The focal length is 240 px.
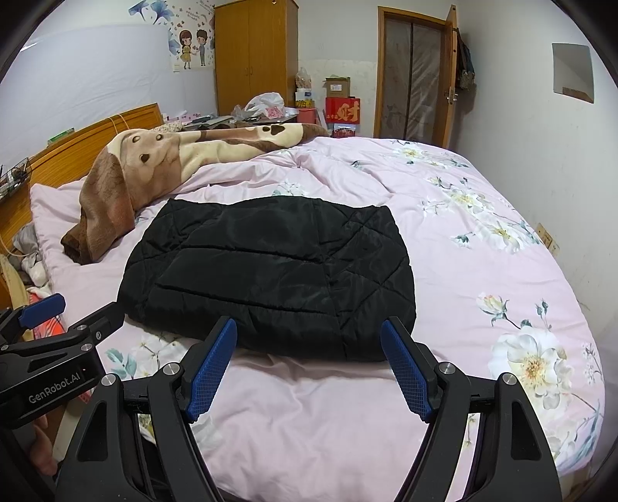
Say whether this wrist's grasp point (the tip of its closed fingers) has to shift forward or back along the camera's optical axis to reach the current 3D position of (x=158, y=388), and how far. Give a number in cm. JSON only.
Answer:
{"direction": "back", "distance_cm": 6.6}

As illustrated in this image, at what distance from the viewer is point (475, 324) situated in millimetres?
334

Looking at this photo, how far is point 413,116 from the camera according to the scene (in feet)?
8.252

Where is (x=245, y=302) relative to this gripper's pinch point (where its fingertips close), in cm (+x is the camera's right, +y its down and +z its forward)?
(-8.0, 2.0, 16.7)

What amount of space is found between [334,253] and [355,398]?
210 millimetres

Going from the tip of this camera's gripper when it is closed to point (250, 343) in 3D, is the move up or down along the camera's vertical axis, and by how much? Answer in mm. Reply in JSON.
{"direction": "down", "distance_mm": 73}

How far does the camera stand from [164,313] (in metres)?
0.309

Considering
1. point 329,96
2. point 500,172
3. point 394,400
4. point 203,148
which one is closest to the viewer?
point 394,400

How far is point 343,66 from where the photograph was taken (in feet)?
6.804

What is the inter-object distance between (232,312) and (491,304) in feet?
1.526

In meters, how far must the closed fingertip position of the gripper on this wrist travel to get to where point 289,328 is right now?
0.162

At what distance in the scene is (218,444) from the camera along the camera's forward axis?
0.212 metres

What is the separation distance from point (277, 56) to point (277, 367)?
2621 millimetres

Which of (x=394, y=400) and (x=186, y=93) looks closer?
(x=394, y=400)

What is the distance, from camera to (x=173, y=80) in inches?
54.28

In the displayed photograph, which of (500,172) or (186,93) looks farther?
(186,93)

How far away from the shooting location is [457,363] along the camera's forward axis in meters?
0.285

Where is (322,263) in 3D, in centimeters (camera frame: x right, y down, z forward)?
(2.2, 0.7, 34.2)

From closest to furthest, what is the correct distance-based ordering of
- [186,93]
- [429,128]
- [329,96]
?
[186,93] → [329,96] → [429,128]

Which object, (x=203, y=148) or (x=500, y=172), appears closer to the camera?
(x=203, y=148)

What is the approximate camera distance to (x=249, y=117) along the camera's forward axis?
183.9 cm

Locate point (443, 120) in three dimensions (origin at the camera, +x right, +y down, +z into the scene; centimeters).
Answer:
(141.6, -144.8, 187.1)

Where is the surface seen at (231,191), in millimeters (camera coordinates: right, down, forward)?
(-247, -221, 726)

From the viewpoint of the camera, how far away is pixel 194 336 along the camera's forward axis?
30.9 centimetres

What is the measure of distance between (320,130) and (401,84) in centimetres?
217.8

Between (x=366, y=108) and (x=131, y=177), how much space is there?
2.668 metres

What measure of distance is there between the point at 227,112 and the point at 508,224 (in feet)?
8.848
